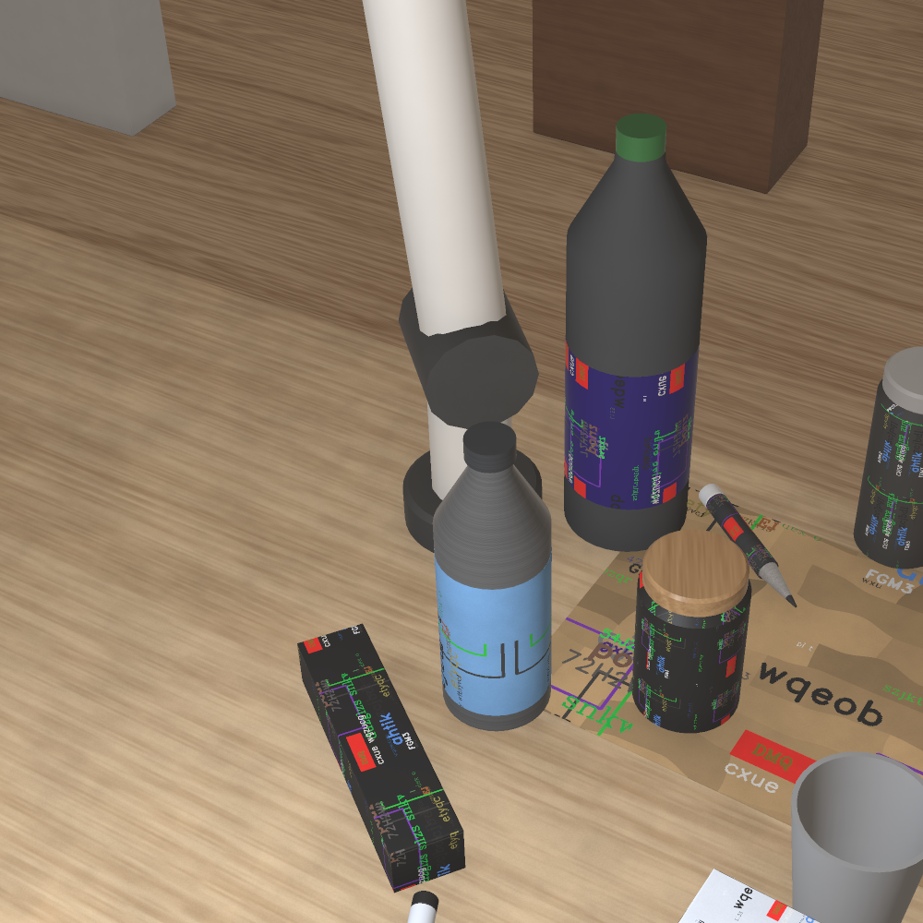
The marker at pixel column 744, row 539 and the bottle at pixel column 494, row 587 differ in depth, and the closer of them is the bottle.
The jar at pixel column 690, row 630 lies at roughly 97 cm from the camera.
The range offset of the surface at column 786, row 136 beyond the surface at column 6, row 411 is 186 cm.
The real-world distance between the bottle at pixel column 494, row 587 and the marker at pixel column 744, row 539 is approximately 26 cm.
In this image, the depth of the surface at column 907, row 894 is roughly 86 cm.
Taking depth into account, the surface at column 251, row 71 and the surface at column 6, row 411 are 246 cm apart.
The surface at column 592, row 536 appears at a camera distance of 117 cm.
